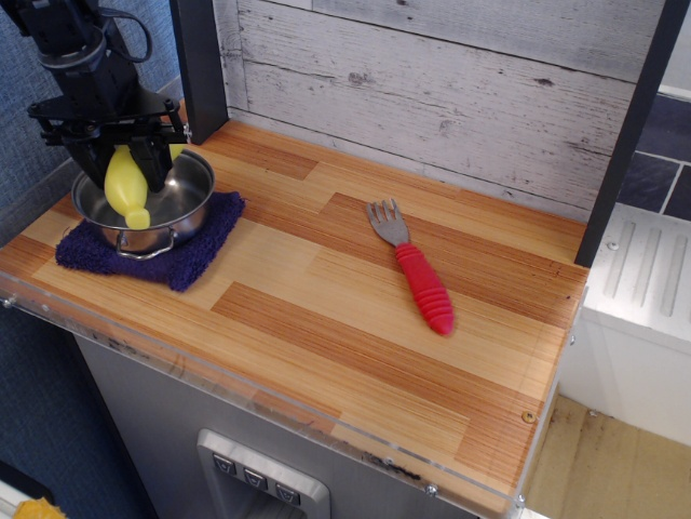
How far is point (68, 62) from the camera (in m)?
0.373
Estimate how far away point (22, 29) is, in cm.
37.0
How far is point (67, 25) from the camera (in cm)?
36.5
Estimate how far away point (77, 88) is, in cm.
39.5
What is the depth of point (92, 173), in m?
0.449
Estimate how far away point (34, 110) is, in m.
0.425
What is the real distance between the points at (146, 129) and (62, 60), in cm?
6.5
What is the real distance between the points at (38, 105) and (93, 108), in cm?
5.0
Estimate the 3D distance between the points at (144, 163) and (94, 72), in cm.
6.9
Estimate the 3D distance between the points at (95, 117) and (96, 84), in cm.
2.7
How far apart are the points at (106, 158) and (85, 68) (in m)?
0.087
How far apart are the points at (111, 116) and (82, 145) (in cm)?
3.5
